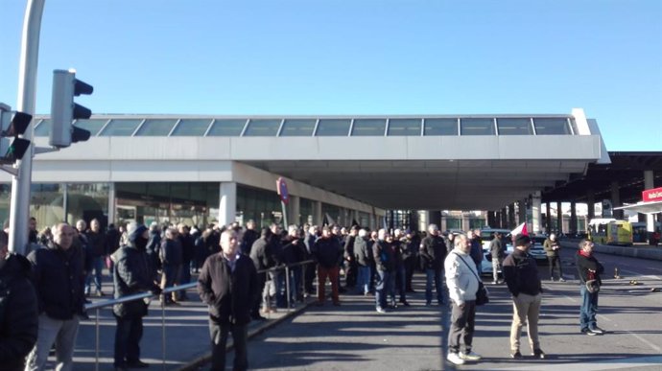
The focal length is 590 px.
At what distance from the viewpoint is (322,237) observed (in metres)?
13.4

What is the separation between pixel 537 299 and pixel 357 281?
27.1ft

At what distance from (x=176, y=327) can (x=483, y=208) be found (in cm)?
5051

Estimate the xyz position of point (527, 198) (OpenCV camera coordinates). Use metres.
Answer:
(14.37, 0.98, 43.09)

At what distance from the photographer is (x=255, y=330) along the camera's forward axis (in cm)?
976

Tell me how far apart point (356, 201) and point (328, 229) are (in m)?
32.2

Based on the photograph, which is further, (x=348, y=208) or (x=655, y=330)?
(x=348, y=208)

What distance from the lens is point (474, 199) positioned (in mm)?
44875

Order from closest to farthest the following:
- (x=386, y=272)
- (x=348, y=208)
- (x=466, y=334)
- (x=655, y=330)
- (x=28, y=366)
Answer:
1. (x=28, y=366)
2. (x=466, y=334)
3. (x=655, y=330)
4. (x=386, y=272)
5. (x=348, y=208)

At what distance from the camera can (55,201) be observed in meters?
20.6

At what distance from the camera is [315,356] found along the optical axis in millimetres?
8258

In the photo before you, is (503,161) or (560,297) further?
(503,161)

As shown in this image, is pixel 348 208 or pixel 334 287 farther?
pixel 348 208

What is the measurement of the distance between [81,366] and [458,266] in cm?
489

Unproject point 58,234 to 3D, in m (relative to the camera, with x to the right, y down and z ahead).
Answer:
(-2.67, 0.48, 5.75)

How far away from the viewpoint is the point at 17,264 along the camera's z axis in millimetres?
3484

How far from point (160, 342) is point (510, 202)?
4294cm

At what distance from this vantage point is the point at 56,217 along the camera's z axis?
68.3ft

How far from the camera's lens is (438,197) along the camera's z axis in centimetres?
4353

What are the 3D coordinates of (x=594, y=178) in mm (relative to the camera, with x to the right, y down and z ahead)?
(26880, -685, 60062)

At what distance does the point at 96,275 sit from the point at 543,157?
13848mm

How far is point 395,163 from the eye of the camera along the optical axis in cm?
2148

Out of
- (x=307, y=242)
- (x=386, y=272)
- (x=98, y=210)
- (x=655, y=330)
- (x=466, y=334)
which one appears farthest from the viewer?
(x=98, y=210)
